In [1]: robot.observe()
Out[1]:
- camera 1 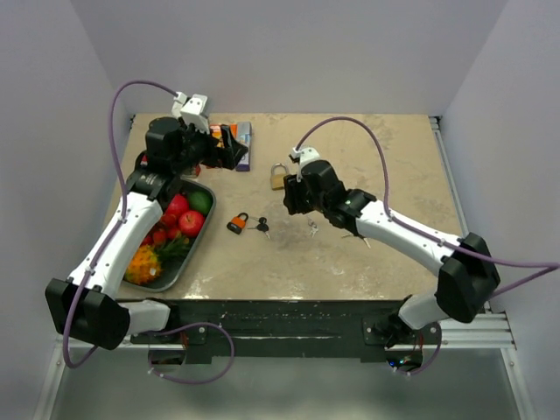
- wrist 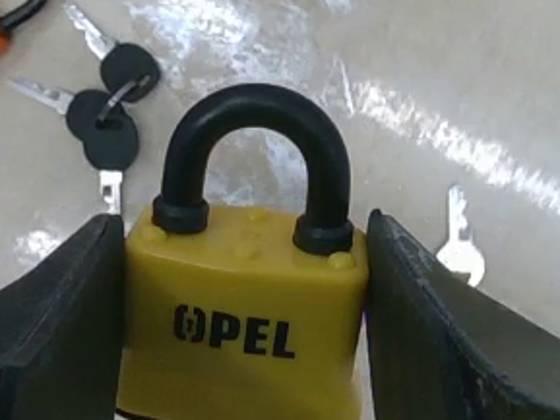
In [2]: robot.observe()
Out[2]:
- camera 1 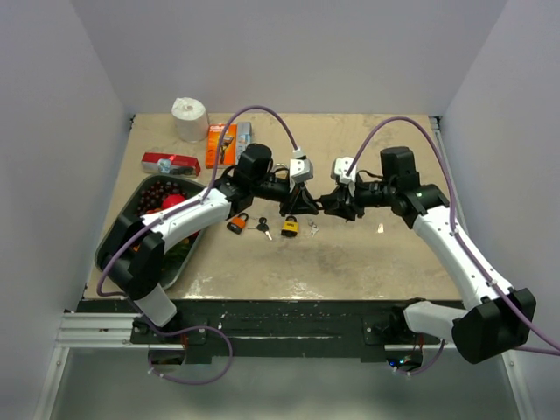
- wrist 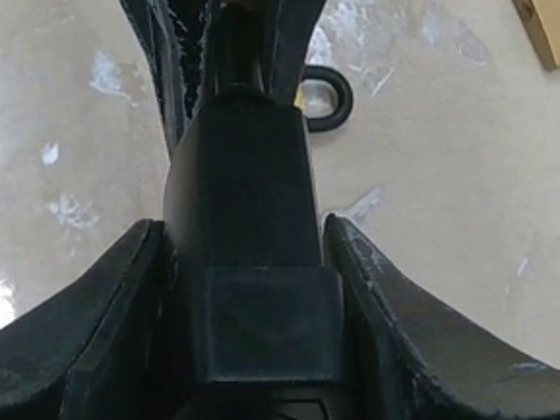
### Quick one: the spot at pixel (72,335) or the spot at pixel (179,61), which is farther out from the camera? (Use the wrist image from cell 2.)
spot at pixel (179,61)

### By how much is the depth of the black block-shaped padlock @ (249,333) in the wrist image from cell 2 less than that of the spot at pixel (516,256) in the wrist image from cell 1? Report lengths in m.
0.201

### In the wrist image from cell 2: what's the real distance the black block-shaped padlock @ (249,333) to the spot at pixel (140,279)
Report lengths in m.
0.022

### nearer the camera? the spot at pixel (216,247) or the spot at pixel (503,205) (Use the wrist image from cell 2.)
spot at pixel (216,247)

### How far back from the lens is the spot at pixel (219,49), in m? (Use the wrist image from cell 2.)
0.140

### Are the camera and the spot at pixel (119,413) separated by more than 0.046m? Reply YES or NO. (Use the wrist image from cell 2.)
YES

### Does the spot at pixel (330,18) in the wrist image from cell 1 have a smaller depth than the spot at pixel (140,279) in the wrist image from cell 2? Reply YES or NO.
NO

